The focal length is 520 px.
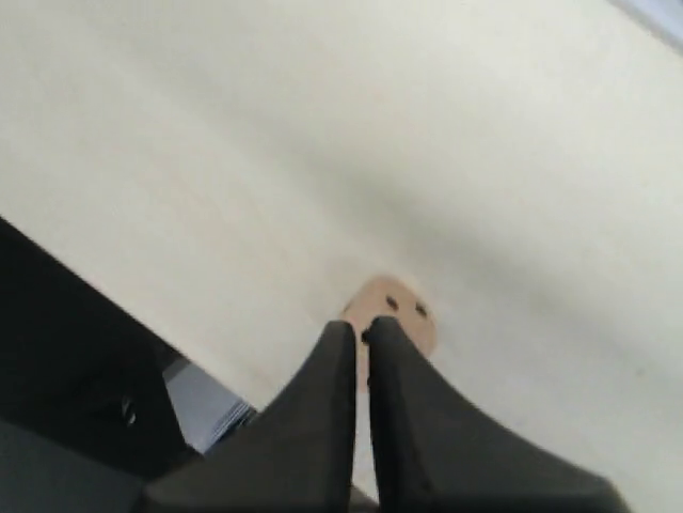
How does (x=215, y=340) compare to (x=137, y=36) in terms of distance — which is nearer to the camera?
(x=137, y=36)

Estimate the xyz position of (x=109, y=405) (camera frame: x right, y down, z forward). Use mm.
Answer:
(-125, 92, 287)

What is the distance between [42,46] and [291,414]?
19.2 cm

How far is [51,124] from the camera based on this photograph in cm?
21.2

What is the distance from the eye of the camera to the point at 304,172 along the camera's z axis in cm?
19.4

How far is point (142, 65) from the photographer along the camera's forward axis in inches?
7.70

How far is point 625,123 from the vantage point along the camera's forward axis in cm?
16.3

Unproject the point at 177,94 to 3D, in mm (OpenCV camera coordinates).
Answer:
(-60, -52, 196)

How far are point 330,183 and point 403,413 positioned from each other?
125mm

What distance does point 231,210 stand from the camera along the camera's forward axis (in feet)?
0.675

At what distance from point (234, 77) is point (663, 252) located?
0.157 m

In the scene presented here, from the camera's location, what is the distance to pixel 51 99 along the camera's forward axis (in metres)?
0.209

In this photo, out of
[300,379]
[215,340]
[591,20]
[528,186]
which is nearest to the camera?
[300,379]

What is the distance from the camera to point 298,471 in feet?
0.196

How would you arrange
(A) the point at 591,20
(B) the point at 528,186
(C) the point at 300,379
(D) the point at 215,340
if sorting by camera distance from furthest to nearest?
(D) the point at 215,340
(B) the point at 528,186
(A) the point at 591,20
(C) the point at 300,379

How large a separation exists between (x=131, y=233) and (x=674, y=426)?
0.220 meters

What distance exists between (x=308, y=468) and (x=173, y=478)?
0.050 feet

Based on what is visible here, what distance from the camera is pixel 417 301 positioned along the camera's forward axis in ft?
0.653

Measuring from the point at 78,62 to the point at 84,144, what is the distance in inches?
1.23

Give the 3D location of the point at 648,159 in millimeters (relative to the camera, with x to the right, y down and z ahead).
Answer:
(96, -23, 165)

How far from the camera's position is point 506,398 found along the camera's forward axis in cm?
20.3

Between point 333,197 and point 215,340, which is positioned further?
point 215,340
